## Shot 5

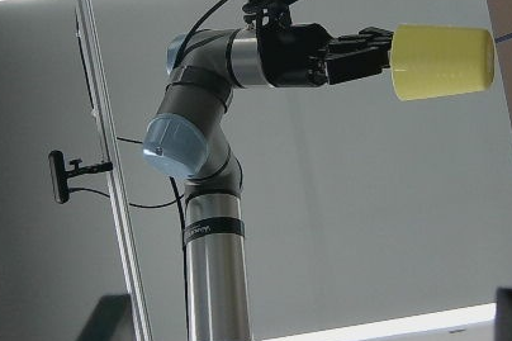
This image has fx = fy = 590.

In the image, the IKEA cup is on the right.
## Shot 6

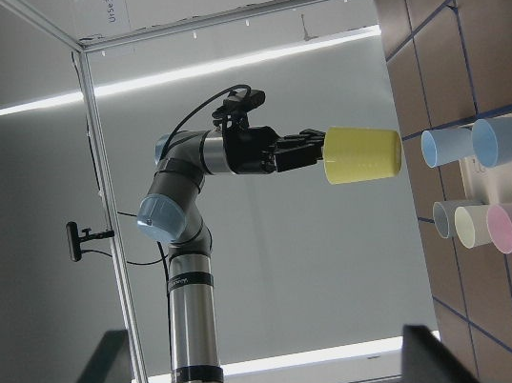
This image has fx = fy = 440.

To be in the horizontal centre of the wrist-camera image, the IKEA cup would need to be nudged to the left.
